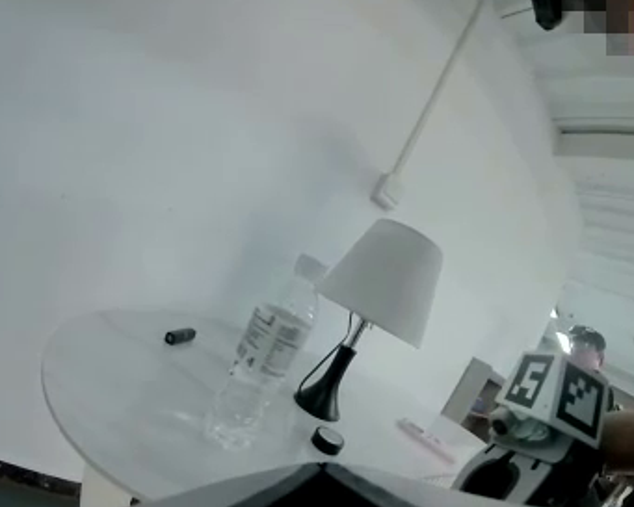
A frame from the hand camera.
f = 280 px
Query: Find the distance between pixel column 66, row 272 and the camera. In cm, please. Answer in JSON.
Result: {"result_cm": 55}
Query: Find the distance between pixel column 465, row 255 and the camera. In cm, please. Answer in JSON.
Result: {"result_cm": 117}
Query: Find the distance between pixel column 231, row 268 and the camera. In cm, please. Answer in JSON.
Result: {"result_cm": 74}
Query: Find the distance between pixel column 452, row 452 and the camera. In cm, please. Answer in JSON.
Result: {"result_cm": 52}
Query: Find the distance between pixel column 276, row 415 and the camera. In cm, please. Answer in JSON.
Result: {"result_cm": 38}
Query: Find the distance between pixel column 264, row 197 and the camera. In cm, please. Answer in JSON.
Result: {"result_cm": 76}
